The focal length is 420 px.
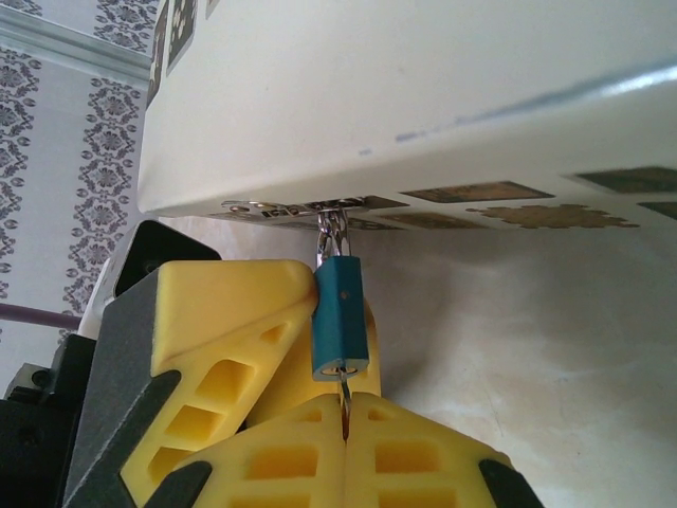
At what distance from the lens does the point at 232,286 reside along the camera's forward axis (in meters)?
0.095

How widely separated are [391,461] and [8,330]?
0.652 metres

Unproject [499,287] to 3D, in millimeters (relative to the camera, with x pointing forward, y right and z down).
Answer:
(123, 48, 9)

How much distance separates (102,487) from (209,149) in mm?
75

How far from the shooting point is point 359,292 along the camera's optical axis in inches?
3.61

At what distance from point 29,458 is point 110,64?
0.699 metres

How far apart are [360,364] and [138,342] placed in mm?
49

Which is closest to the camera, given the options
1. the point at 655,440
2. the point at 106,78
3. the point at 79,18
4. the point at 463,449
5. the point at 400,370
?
the point at 463,449

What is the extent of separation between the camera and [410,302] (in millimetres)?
154

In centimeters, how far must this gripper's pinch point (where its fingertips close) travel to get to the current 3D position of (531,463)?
5.6

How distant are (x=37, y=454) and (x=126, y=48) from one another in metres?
0.700

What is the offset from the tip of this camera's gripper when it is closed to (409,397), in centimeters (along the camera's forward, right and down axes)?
(5.5, 2.5, 1.4)

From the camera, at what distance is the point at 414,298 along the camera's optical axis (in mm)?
152

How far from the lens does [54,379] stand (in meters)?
0.123

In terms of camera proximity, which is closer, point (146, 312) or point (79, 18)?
point (146, 312)

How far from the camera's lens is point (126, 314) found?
10.3 centimetres

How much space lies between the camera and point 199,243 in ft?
0.619

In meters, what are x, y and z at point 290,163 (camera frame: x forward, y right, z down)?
(0.065, -0.008, -0.015)

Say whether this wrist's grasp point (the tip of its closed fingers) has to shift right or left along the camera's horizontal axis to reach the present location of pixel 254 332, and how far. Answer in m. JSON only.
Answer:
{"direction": "left", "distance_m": 0.019}

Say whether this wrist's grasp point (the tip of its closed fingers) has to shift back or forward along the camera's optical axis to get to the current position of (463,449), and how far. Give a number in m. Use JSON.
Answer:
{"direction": "back", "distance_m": 0.027}

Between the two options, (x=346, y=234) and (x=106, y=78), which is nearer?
(x=346, y=234)

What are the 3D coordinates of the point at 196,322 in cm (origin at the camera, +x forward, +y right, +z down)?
(8.7, -3.0, 1.3)

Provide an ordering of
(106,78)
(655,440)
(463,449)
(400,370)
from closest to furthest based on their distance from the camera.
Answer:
1. (463,449)
2. (655,440)
3. (400,370)
4. (106,78)

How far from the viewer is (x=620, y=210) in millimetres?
73

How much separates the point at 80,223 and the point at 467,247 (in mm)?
635

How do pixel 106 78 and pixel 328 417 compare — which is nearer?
pixel 328 417

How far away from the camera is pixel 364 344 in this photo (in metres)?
0.088
